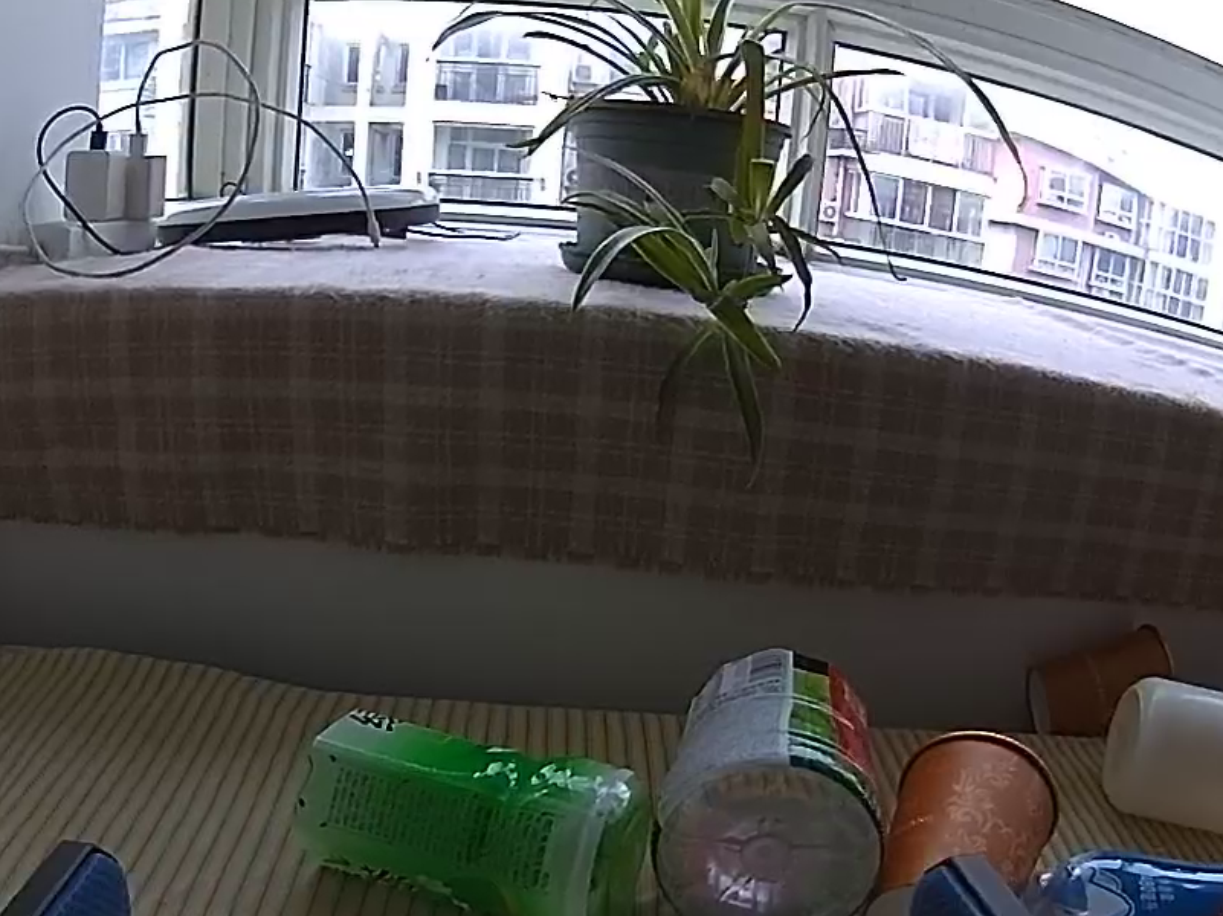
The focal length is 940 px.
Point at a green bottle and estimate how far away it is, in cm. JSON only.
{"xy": [472, 823], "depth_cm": 30.5}
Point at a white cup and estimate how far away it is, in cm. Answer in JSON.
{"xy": [1200, 747], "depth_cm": 36.2}
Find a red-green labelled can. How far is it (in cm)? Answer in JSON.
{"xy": [770, 800], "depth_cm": 29.7}
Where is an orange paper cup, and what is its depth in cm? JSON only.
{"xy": [964, 820], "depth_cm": 30.5}
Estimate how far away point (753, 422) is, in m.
0.383
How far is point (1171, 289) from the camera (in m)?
1.122
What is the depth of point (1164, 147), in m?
1.029
